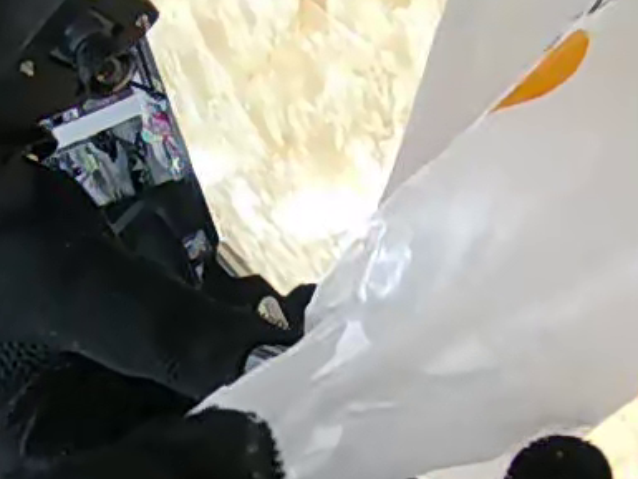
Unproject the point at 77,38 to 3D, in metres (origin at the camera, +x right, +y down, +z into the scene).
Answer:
(-0.067, -0.055, 0.253)

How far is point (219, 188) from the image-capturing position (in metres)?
0.837

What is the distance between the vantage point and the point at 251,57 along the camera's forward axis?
65.8 centimetres

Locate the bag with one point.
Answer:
(604,193)

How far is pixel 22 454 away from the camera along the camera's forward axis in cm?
21.9

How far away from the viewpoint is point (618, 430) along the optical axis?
45.6 cm

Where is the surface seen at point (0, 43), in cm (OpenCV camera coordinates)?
(-8.7, -5.3, 24.6)

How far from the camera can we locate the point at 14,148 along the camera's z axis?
0.899ft

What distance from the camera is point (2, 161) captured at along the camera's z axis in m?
0.270

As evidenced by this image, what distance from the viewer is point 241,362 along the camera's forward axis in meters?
0.189

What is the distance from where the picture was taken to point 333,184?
0.625 meters
